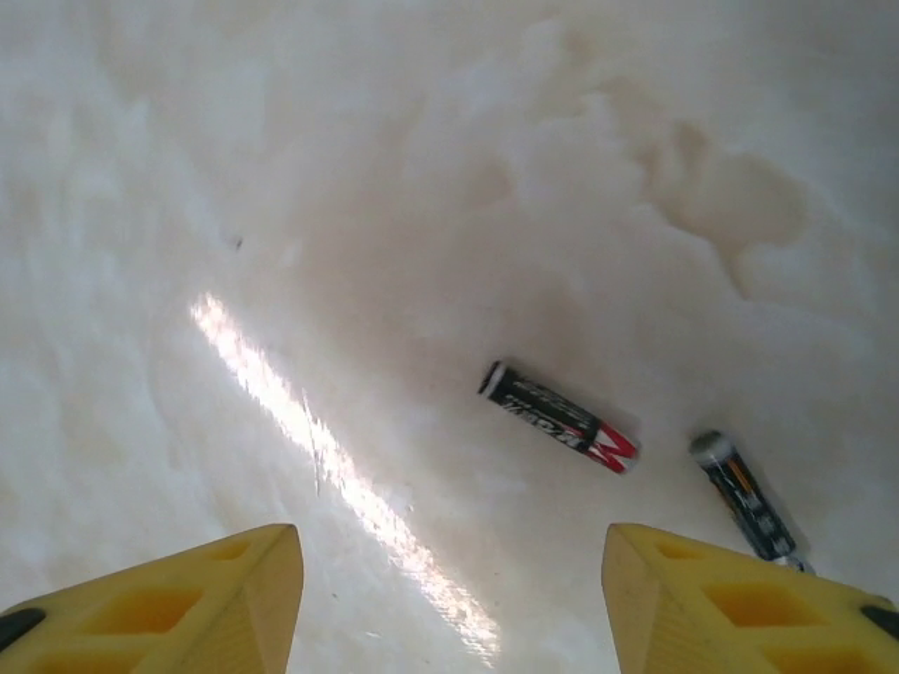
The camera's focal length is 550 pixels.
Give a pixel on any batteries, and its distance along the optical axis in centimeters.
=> [558, 416], 13.8cm
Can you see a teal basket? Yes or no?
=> No
